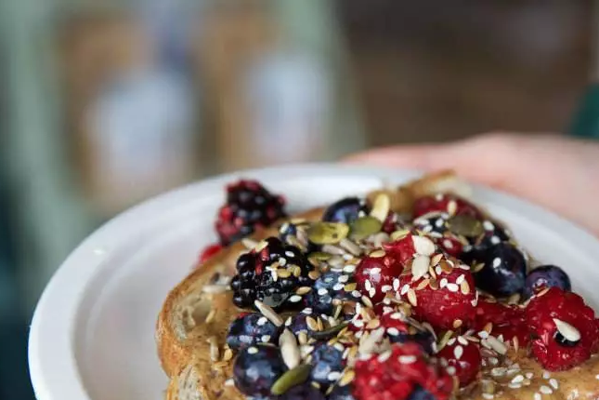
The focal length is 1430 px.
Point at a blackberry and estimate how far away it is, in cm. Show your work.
Position in the image: (268, 280)
Endpoints: (232, 290), (308, 263)
Size in pixels = sqrt((308 - 232)**2 + (290 - 263)**2) = 81 px
Real size ~ 2.1 cm
Depth = focal length * real size / size in pixels = 1430 * 2.1 / 81 = 37.1 cm
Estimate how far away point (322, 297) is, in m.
0.37
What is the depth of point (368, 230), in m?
0.39
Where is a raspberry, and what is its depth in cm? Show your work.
Position in the image: (397, 379)
Endpoints: (353, 386), (444, 371)
Size in pixels = sqrt((444 - 353)**2 + (386 - 371)**2) = 92 px
Real size ~ 2.2 cm
Depth = focal length * real size / size in pixels = 1430 * 2.2 / 92 = 34.2 cm
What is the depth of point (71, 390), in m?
0.34
